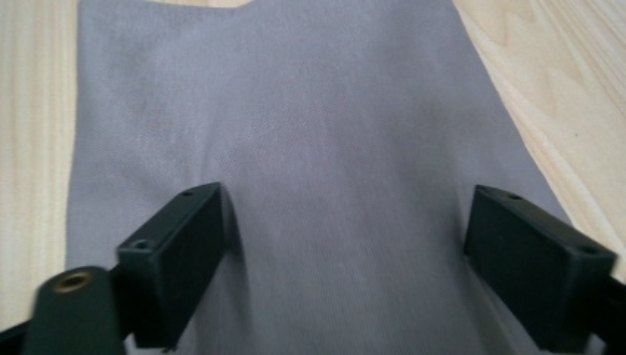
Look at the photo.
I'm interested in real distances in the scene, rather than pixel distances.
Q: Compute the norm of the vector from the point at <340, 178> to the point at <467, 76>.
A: Roughly 3.0 inches
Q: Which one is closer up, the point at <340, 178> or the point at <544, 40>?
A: The point at <340, 178>
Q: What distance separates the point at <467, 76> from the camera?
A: Roughly 5.2 inches
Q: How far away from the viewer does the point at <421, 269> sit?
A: Roughly 3.6 inches
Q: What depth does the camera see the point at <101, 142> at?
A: Roughly 4.5 inches
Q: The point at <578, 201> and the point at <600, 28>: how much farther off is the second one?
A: Roughly 1.3 inches
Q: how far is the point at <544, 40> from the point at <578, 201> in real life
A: Roughly 3.2 inches
